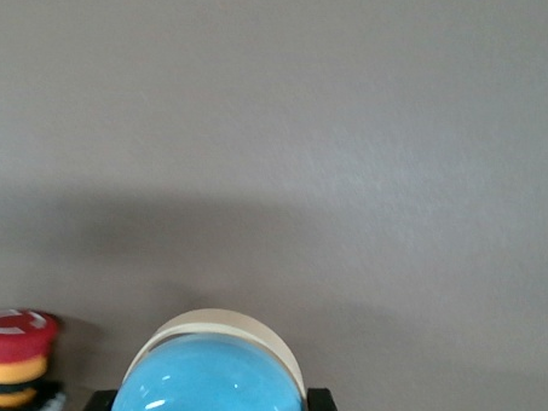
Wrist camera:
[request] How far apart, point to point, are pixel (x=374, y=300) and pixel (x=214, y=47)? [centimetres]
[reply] I'd say 14.1 centimetres.
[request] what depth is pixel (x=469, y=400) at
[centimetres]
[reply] That's 22.5 centimetres.
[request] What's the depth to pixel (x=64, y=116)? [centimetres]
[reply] Depth: 22.3 centimetres.
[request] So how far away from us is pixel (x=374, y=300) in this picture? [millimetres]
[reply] 225 millimetres from the camera.
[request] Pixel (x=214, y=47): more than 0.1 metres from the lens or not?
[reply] Yes.
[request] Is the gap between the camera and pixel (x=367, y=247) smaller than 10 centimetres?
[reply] No.
